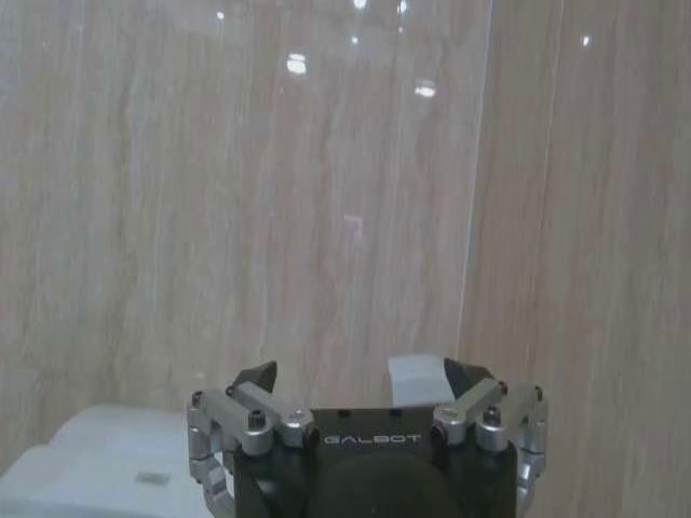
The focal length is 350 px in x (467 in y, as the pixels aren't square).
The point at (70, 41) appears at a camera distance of 71.7cm.
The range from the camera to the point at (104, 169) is 70.2cm.
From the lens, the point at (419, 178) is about 72.0cm away.
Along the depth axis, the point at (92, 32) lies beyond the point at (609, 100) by 34.0cm.
